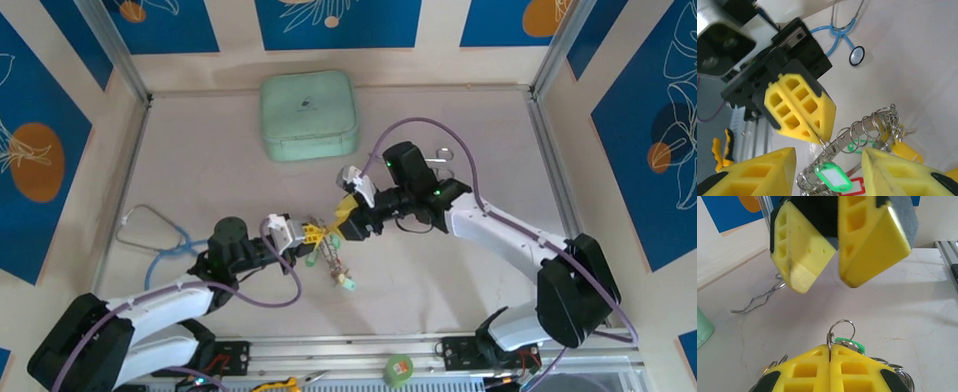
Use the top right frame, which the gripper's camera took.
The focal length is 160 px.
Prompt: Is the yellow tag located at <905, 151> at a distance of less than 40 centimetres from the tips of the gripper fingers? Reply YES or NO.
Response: YES.

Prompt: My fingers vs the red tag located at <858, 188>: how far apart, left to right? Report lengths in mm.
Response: 46 millimetres right, roughly.

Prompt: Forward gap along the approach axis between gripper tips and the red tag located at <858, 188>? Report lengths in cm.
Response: 8.4 centimetres.

